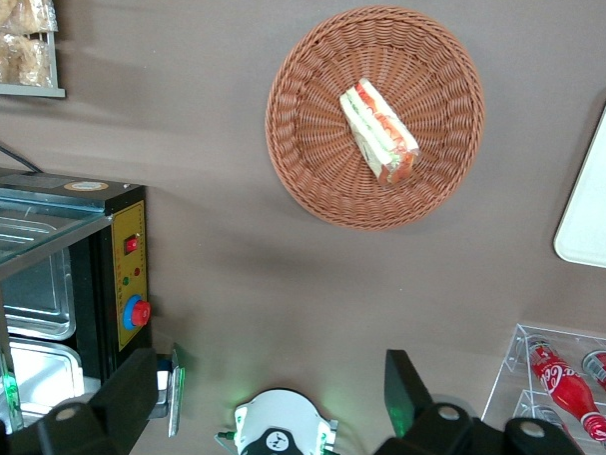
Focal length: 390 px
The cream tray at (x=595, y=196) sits 22.5 inches from the camera.
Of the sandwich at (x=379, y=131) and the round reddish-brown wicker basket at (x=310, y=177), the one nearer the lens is the sandwich.
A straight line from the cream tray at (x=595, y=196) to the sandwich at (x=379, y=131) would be 14.2 inches long.
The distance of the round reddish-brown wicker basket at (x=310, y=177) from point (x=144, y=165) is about 10.9 inches.
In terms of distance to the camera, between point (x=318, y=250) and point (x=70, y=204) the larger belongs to point (x=318, y=250).
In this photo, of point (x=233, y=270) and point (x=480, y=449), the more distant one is point (x=233, y=270).
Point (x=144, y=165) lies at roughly 24.9 inches from the camera.
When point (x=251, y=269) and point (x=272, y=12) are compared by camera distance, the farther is point (x=251, y=269).
